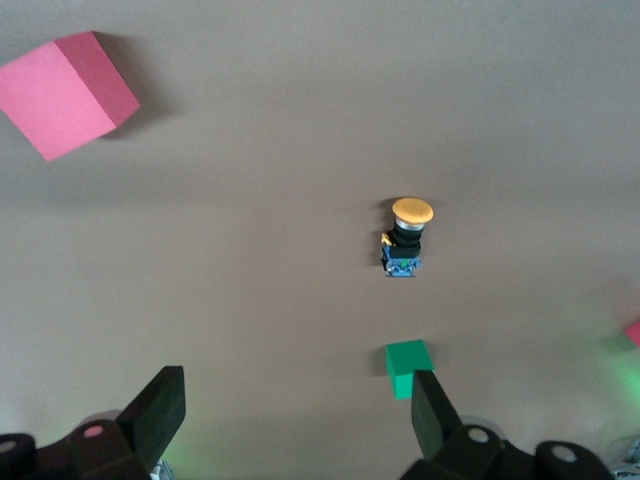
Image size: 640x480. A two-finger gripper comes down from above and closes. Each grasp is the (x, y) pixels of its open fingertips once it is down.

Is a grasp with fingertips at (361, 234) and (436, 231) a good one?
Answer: Yes

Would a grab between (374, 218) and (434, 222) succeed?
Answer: Yes

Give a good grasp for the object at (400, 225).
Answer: [[371, 233], [427, 235]]

